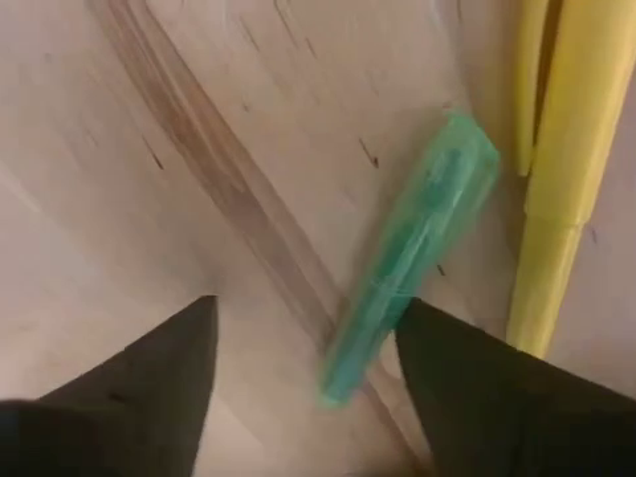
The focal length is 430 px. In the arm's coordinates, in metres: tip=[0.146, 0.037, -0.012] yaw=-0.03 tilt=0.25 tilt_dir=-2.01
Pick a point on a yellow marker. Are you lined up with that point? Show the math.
Yellow marker: pixel (571, 186)
Where the gripper would land: (311, 301)
Error right in the image ≈ 0.047 m
Error up in the image ≈ 0.040 m
Image right, in the arm's axes = (cos(yaw), sin(yaw)) = (cos(-0.03), sin(-0.03)) = (1.000, -0.030)
Image up, in the arm's axes = (-sin(yaw), cos(yaw)) = (0.030, 1.000)
Move = error right · image right + error up · image up = 0.047 · (1.000, -0.030) + 0.040 · (0.030, 1.000) = (0.048, 0.039) m
Target = tip + move = (0.146, 0.037) + (0.048, 0.039) = (0.194, 0.076) m
Length of the move = √(0.048² + 0.039²) = 0.062 m
Lined up (within 0.02 m)? 0.062 ≥ 0.02, so no
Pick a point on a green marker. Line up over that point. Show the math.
Green marker: pixel (406, 252)
Where the gripper would land: (311, 301)
Error right in the image ≈ 0.020 m
Error up in the image ≈ 0.021 m
Image right, in the arm's axes = (cos(yaw), sin(yaw)) = (cos(-0.03), sin(-0.03)) = (1.000, -0.030)
Image up, in the arm's axes = (-sin(yaw), cos(yaw)) = (0.030, 1.000)
Move = error right · image right + error up · image up = 0.020 · (1.000, -0.030) + 0.021 · (0.030, 1.000) = (0.021, 0.020) m
Target = tip + move = (0.146, 0.037) + (0.021, 0.020) = (0.167, 0.057) m
Length of the move = √(0.021² + 0.020²) = 0.029 m
Lined up before moving (within 0.02 m)? 0.029 ≥ 0.02, so no
